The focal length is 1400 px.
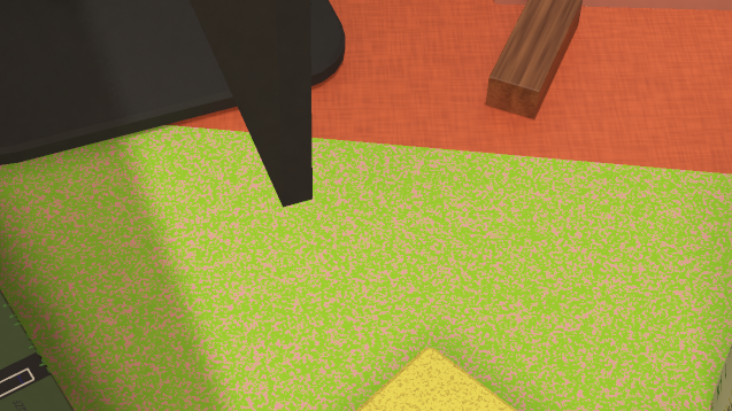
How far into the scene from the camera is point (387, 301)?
50.8 centimetres

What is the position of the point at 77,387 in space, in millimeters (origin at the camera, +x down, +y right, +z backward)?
(63, -99, -481)

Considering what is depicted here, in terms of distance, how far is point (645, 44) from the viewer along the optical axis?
1.968ft

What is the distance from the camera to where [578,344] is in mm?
498

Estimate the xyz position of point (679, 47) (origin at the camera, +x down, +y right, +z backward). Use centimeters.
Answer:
(-6.7, 13.4, -59.9)

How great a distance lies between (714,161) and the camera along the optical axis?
55.7 centimetres

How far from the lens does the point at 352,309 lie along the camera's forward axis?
1.658 ft

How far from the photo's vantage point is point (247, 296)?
0.508m

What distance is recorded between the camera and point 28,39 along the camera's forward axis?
0.578 metres

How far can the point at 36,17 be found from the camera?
58.7 centimetres

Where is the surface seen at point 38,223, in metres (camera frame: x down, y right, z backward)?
(0.007, -0.124, -0.528)

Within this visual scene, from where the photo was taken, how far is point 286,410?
1.566 ft
